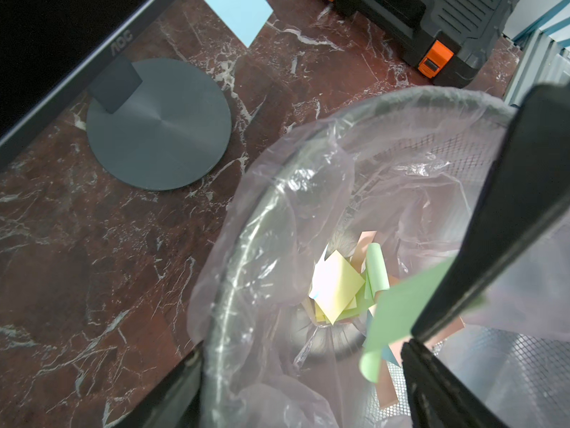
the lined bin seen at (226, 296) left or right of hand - Left.
